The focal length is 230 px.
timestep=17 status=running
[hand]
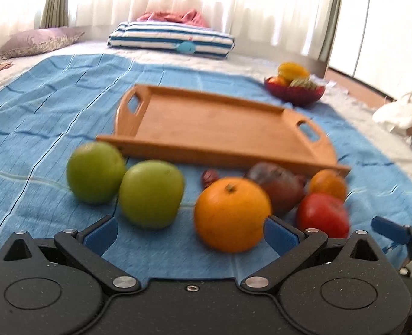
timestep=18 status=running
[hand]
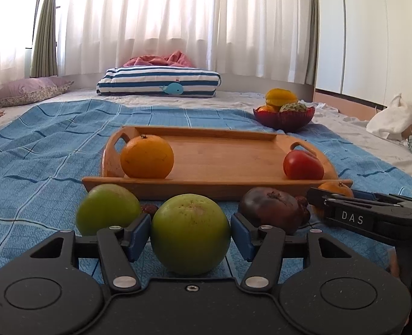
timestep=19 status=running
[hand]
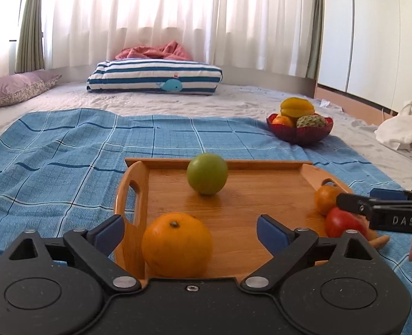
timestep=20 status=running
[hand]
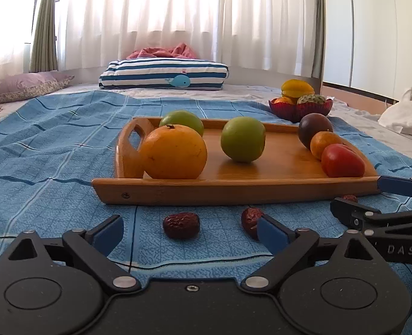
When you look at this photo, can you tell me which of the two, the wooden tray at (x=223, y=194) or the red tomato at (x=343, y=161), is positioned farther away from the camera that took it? The red tomato.
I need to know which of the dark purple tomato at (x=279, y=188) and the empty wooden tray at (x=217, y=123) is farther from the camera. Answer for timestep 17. The empty wooden tray.
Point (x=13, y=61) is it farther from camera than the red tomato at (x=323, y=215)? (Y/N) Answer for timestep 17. Y.
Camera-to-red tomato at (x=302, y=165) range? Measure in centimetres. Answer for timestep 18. About 29.9 cm.
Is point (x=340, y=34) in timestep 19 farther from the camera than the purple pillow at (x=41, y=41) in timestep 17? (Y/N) Y.
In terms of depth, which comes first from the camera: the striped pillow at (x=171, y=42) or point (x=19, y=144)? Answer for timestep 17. Point (x=19, y=144).
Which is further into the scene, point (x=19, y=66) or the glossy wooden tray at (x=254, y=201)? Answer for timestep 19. Point (x=19, y=66).
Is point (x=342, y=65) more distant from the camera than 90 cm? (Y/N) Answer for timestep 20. Y.
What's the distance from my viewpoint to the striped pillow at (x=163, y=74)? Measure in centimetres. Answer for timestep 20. About 109.5 cm.
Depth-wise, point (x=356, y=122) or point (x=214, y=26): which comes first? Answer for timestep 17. Point (x=356, y=122).
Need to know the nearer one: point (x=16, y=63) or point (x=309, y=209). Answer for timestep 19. Point (x=309, y=209).
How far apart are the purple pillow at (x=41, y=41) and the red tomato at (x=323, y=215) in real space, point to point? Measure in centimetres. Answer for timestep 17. About 148.7 cm.
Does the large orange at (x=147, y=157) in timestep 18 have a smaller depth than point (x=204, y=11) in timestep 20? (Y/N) Y.
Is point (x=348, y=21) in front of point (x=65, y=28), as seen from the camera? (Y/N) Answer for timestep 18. Y.
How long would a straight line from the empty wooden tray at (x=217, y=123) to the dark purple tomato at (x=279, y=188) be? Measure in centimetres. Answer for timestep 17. About 20.5 cm.
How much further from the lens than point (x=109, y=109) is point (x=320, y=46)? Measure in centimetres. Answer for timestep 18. About 82.1 cm.
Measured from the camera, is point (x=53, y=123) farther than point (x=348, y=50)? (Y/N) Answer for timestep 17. N.
